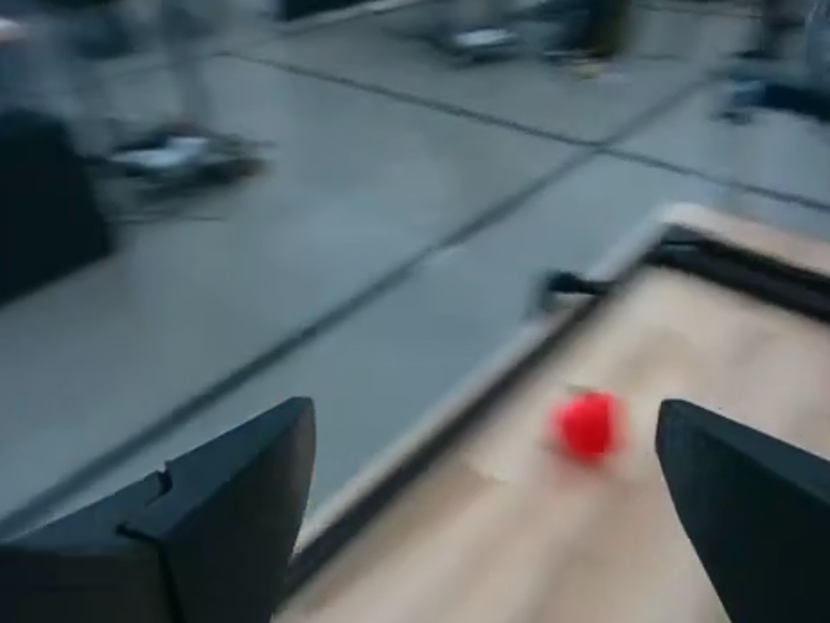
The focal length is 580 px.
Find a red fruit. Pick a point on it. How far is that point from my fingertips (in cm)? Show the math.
Where the fingertips would meet: pixel (490, 424), depth ≈ 11.0 cm
Red fruit: pixel (584, 424), depth ≈ 47.7 cm
Forward = object depth - fingertip depth = 47.7 - 11.0 = 36.7 cm
Right of the fingertips ≈ 11.2 cm
Down from the fingertips ≈ 6.5 cm
Straight-line distance = √(forward² + right² + down²) = √(36.7² + 11.2² + 6.5²) = 38.9 cm
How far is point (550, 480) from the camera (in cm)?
48.8
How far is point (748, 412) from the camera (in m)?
0.541
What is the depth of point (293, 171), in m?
3.051
